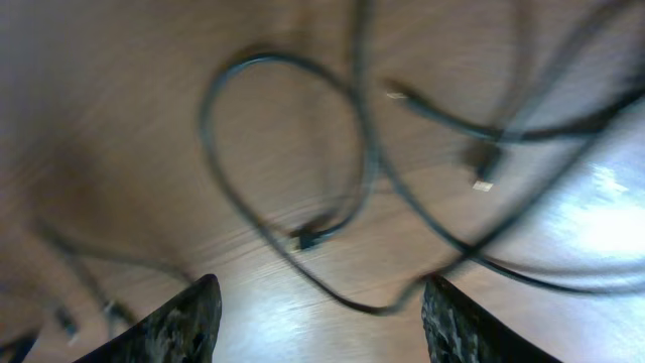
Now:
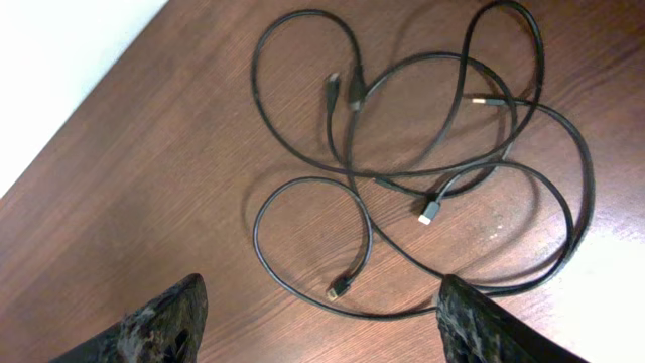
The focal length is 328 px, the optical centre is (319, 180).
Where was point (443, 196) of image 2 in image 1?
[523, 139]
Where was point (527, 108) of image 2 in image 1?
out of view
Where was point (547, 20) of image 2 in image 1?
out of view
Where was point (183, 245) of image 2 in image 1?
[97, 153]
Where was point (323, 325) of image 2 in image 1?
[293, 282]
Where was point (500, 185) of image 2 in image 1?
[642, 132]
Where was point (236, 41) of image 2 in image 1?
out of view
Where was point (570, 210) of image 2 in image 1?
out of view
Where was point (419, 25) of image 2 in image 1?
out of view
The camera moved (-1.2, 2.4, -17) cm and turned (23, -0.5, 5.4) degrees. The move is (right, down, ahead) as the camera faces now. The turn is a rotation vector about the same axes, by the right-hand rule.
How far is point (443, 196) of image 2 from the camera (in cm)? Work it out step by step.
Same point in image 1: (523, 139)
Lens distortion: small
With the camera's turn undone = (523, 139) rotated by (-23, 0.5, -5.4) degrees = (533, 253)
Shift in x = 533 − 443 = 90 px
Pixels from centre = 533 − 319 = 214 px
Depth = (focal length × move right − pixels from centre × move ahead) ÷ shift = (328 × (-1.2) − 214 × (-17)) ÷ 90 = (-393.6 − (-3638)) ÷ 90 = 3244.4 ÷ 90 = 36.0 cm
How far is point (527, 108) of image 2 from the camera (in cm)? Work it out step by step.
Same point in image 1: out of view, so can't triangulate
Depth ≈ 33.7 cm
